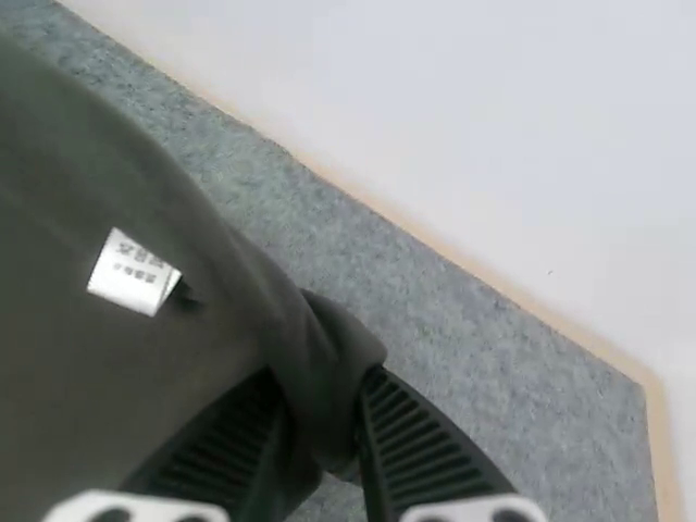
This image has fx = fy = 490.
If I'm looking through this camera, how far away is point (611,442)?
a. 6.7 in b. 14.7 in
b
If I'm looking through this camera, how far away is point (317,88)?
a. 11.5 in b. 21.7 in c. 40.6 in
a
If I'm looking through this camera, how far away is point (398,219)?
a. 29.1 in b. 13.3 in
b
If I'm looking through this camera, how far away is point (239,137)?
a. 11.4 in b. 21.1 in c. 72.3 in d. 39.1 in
a
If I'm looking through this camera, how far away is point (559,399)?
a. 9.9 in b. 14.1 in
b
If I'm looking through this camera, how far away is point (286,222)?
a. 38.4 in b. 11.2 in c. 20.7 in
b
